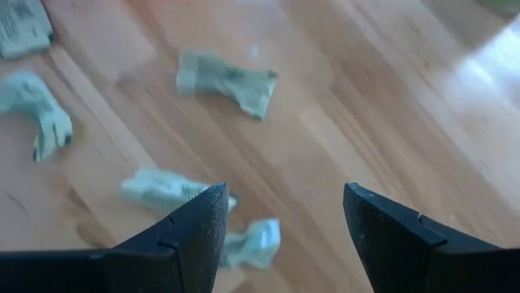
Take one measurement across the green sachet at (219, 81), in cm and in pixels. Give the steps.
Actual size: about 6.0 cm
Endpoints: (177, 71), (271, 95)
Size in pixels = sqrt((271 - 177)^2 + (95 - 71)^2) = 97 px
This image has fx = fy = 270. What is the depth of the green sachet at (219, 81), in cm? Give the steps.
Depth = focal length * actual size / size in pixels = 270 * 6.0 / 97 = 16.7 cm
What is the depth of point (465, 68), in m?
0.193
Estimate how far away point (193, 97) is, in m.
0.168
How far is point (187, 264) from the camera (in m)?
0.065
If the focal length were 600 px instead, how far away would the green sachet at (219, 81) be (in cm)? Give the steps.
Depth = focal length * actual size / size in pixels = 600 * 6.0 / 97 = 37.1 cm
